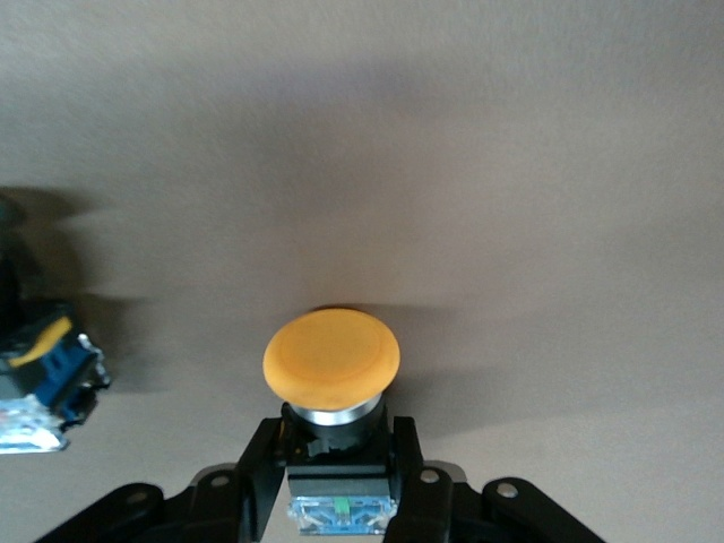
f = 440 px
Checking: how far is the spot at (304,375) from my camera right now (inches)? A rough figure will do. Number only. 5
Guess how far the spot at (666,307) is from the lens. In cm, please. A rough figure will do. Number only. 14
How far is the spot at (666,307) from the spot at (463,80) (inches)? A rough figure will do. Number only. 4
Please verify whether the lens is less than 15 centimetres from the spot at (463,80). yes
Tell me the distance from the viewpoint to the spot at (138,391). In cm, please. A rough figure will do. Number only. 16
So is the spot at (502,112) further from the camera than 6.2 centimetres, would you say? yes
